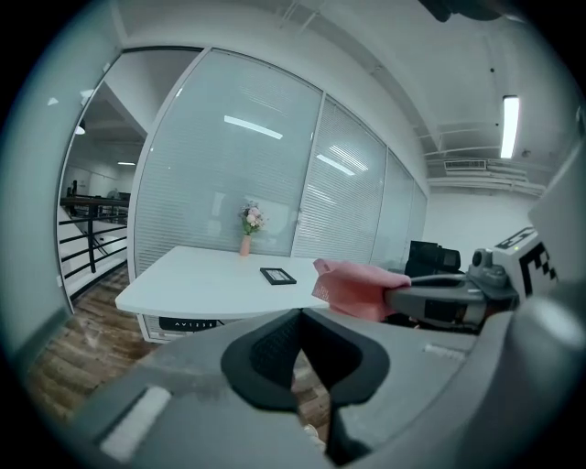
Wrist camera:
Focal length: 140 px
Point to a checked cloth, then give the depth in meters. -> No checked cloth in view.
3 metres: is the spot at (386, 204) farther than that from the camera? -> No.
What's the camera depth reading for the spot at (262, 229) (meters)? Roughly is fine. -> 0.93
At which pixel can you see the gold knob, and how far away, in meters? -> Not in view.
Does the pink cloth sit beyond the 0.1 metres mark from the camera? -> Yes.
